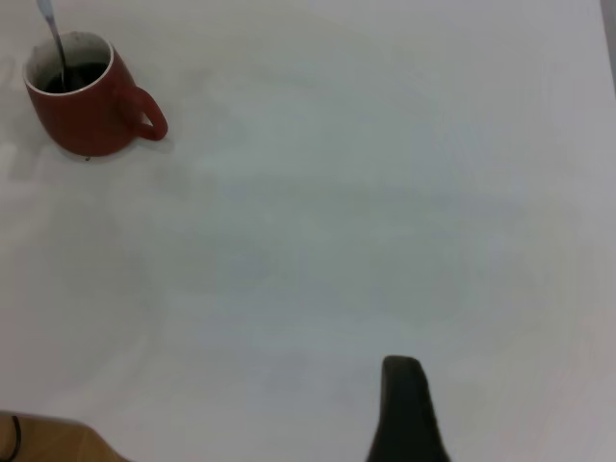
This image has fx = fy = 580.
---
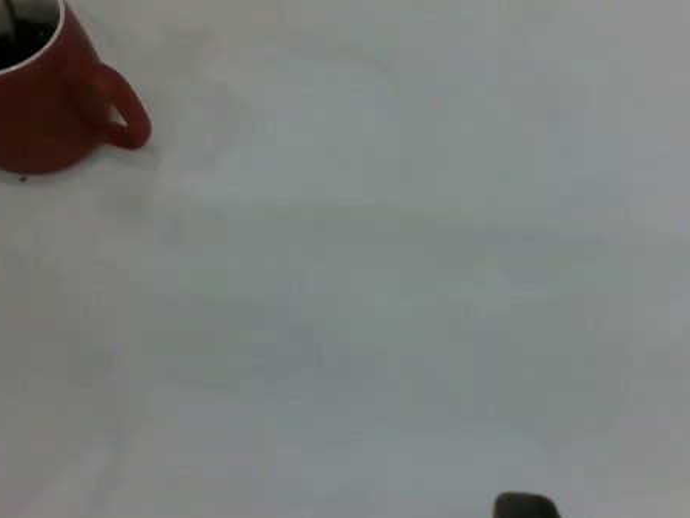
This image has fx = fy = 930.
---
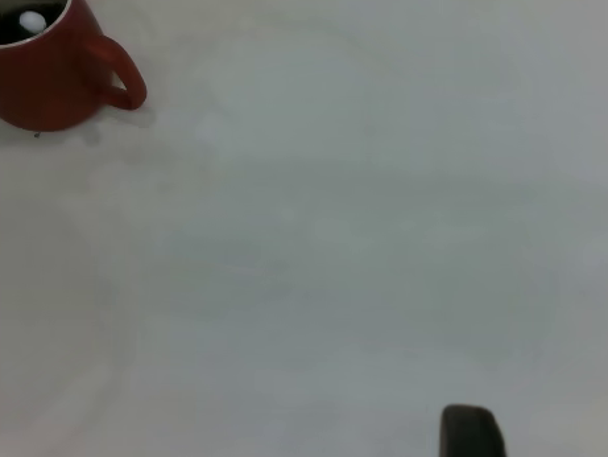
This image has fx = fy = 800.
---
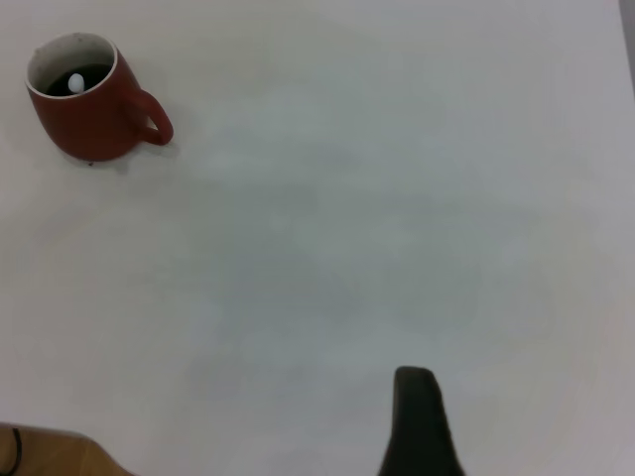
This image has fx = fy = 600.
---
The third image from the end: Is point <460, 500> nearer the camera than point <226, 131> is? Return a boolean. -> true
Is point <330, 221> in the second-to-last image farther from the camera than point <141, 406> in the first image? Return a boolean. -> true
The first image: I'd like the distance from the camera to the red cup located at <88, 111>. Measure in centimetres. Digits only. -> 52.5
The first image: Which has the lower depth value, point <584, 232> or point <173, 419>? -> point <173, 419>
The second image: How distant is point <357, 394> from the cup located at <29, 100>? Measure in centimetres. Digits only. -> 24.5
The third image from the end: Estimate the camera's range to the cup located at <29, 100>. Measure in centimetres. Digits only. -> 53.4
